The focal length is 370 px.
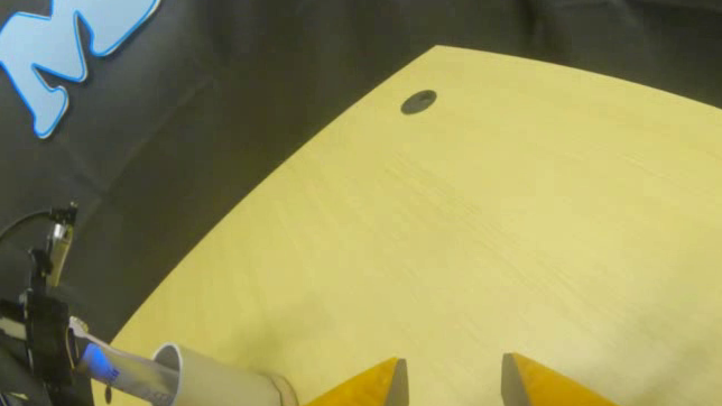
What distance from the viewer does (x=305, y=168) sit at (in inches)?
20.50

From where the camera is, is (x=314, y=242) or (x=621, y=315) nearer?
(x=621, y=315)

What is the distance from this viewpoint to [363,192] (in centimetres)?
39.8

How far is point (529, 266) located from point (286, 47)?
0.52 m

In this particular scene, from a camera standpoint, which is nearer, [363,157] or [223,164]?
[363,157]

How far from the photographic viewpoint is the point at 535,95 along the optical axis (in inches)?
13.43

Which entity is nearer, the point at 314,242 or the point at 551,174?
the point at 551,174

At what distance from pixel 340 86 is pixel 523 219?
1.492 feet

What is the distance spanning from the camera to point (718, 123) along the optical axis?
18.1cm

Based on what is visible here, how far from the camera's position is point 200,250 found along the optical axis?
554 millimetres

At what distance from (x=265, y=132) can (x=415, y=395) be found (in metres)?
0.51

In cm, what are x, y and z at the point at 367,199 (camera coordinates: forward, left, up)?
(38.7, -0.6, 0.5)

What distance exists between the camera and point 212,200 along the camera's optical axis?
23.86 inches

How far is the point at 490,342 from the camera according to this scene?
0.21m

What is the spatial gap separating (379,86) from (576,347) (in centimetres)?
54.0

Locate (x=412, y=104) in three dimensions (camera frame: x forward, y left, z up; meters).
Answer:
(0.477, -0.066, 0.154)

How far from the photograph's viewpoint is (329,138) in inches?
21.50
